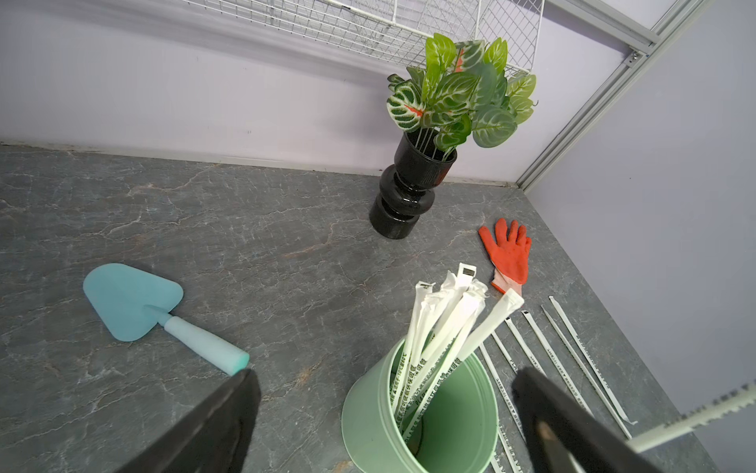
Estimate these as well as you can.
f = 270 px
<question>How much should the claw move across and up or down to aim at the mint-green cup?
A: left by 8 centimetres; down by 18 centimetres B: left by 8 centimetres; up by 18 centimetres C: right by 8 centimetres; down by 18 centimetres D: right by 8 centimetres; up by 18 centimetres</question>
<answer>C</answer>
<question>Say whether the arm needs to shift left or right to align with the teal trowel.
A: right B: left</question>
<answer>B</answer>
<question>How far is the teal trowel beyond where the jaws currently end, along the gripper axis?
A: 59 centimetres B: 33 centimetres C: 104 centimetres D: 19 centimetres</question>
<answer>D</answer>
<question>Suppose you drive the end effector forward by 4 centimetres. Would you still come up short of the mint-green cup?
A: Yes B: No</question>
<answer>A</answer>
